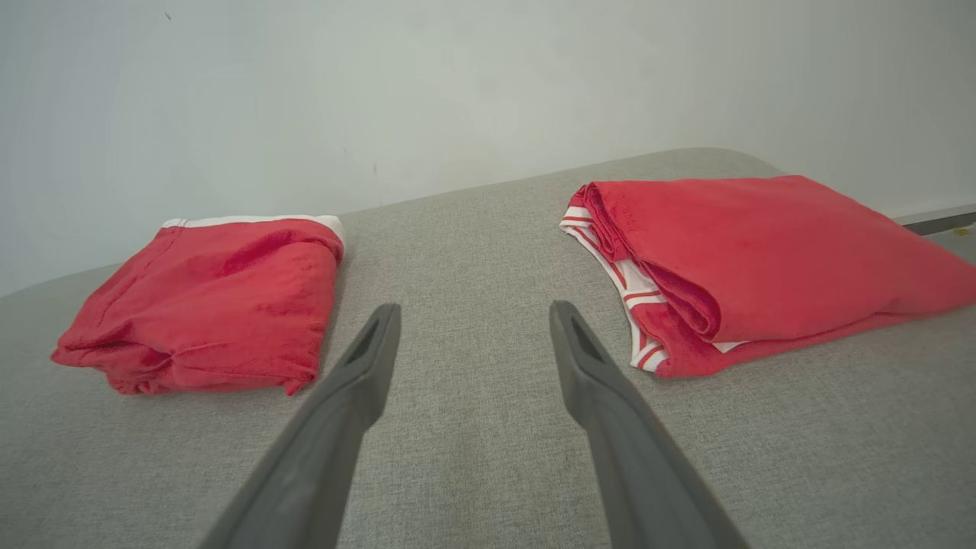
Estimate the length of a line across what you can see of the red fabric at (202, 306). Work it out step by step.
True size ≈ 16.2 cm
Opposite edges: (83, 306), (331, 307)
Apparent size = √((331 - 83)² + (307 - 306)²) = 248 px
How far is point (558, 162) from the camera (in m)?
0.591
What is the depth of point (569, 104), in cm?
54.1
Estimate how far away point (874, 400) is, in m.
0.174
